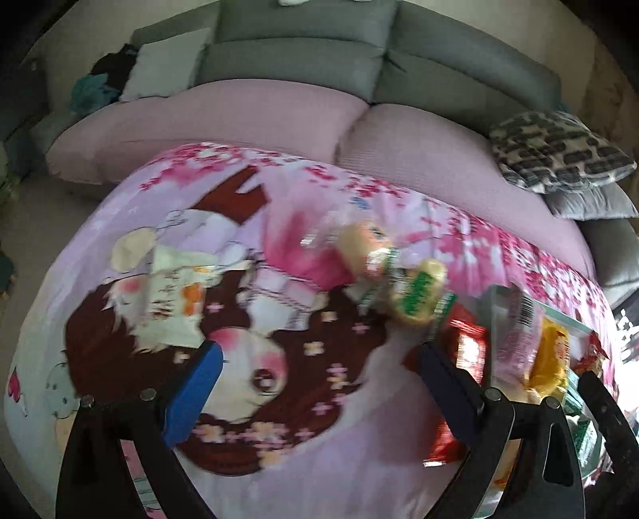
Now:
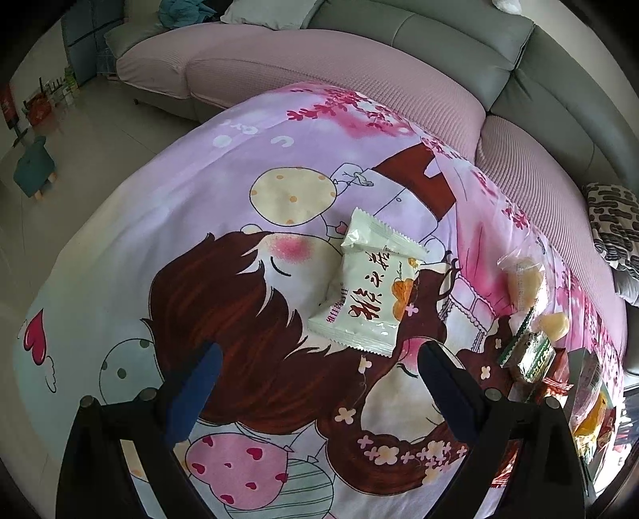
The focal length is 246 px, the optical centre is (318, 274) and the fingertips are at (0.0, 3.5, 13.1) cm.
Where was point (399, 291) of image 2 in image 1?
[187, 294]
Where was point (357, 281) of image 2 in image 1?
[154, 295]
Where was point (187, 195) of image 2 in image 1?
[79, 270]
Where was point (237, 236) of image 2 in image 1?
[101, 287]
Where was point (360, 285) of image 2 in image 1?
[156, 297]
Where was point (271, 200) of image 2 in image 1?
[118, 257]
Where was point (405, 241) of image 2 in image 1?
[197, 255]
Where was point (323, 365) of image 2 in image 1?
[156, 361]
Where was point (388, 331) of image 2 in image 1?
[186, 327]
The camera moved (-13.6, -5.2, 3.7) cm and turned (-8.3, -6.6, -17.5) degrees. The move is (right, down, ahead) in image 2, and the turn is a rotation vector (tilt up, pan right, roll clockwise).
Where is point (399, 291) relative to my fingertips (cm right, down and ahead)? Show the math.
Same point in image 1: (187, 294)
Lens distortion: too large to triangulate
Depth ≈ 15.5 cm
Right of the camera ≈ 5.3 cm
Down from the camera ≈ 1.1 cm
Offset = (right, down, depth) - fingertips = (5.3, 1.1, 15.5) - (0.0, 3.5, 13.1) = (5.3, -2.4, 2.4) cm
Would the fingertips close on that exact spot? no
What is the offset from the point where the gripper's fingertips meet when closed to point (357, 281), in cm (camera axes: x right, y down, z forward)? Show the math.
Same point in image 1: (154, 295)
Lens distortion: too large to triangulate
Depth ≈ 15.0 cm
Right of the camera = (x - centre x) * depth / focal length = (357 - 318) * 15.0 / 246 = 2.4 cm
Down from the camera = (y - centre y) * depth / focal length = (281 - 274) * 15.0 / 246 = 0.4 cm
Offset = (right, down, depth) - fingertips = (2.4, 0.4, 15.0) - (0.0, 3.5, 13.1) = (2.4, -3.1, 1.9) cm
Would the fingertips close on that exact spot? no
